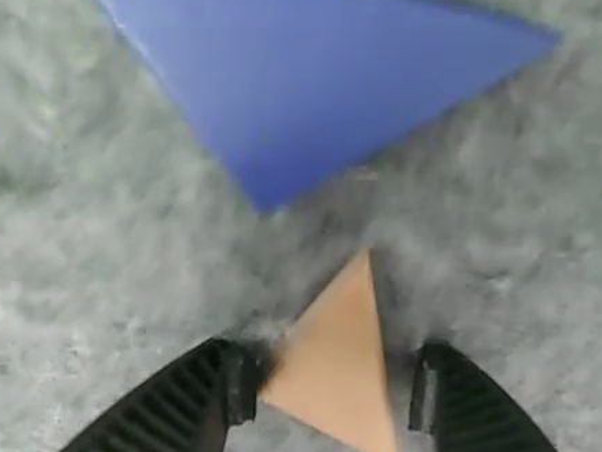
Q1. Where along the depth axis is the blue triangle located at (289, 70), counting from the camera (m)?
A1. The blue triangle located at (289, 70) sits 0.089 m from the camera.

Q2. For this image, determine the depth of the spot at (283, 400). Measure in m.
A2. In this image, the depth of the spot at (283, 400) is roughly 0.122 m.

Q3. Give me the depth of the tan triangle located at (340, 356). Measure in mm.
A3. The estimated depth of the tan triangle located at (340, 356) from the camera is 115 mm.

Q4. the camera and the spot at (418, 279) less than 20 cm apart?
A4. yes

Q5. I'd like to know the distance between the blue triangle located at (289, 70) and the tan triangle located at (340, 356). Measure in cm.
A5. Going straight from the blue triangle located at (289, 70) to the tan triangle located at (340, 356) covers 5.4 cm.

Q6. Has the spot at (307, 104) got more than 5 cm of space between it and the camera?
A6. yes

